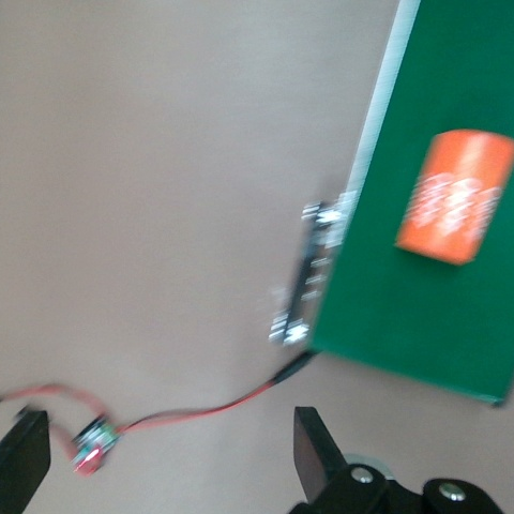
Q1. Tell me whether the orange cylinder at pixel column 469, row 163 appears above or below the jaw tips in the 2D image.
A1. Above

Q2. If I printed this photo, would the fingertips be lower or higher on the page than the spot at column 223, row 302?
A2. Lower

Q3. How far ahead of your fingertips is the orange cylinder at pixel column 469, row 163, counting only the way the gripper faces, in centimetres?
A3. ~12.7cm

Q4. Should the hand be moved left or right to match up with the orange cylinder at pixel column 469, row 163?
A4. Right

